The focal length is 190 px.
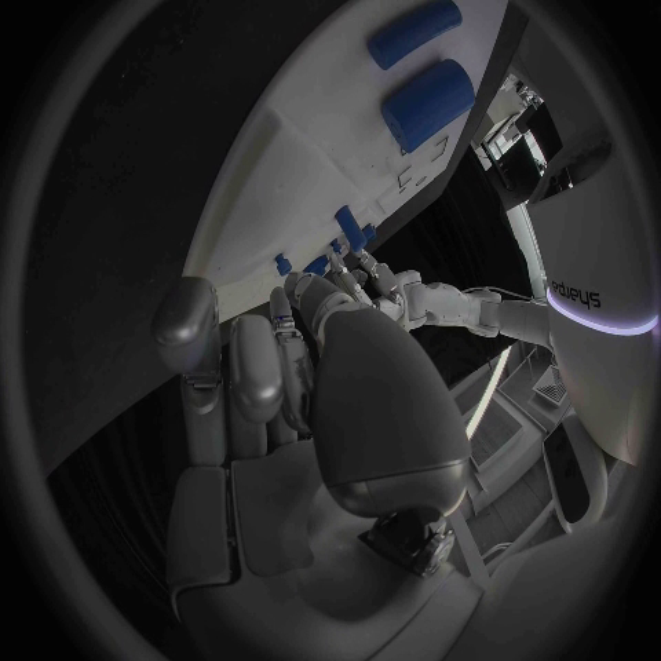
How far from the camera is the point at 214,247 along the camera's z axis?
0.095 metres

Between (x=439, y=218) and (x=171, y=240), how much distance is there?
160.1cm

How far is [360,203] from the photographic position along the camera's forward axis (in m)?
0.185

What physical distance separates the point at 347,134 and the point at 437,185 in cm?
47.7

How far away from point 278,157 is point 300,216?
61mm

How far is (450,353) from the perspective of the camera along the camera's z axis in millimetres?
1416

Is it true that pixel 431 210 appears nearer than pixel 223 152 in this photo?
No

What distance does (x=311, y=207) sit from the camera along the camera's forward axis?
133 mm

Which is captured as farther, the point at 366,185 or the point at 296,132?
the point at 366,185

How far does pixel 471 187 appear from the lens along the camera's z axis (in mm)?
975

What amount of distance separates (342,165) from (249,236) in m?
0.090

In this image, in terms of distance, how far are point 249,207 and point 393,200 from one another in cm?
26.9

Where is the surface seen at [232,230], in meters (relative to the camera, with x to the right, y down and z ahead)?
(-0.055, -0.046, 0.094)

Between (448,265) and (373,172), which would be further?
(448,265)

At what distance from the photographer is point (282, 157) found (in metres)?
0.075

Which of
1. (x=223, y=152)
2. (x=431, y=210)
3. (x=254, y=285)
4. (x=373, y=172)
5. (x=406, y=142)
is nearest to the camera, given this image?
(x=223, y=152)

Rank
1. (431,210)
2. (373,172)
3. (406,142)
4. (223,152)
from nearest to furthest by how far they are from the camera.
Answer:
(223,152) → (406,142) → (373,172) → (431,210)

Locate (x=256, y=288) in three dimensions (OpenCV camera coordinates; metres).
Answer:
(-0.093, -0.044, 0.235)

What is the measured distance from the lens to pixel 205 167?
0.068m

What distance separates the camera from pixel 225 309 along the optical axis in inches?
8.33

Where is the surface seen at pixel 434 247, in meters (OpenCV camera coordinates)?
(0.836, -0.512, 1.235)

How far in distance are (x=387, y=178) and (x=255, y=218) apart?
0.186m

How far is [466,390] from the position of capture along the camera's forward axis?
2.301 m
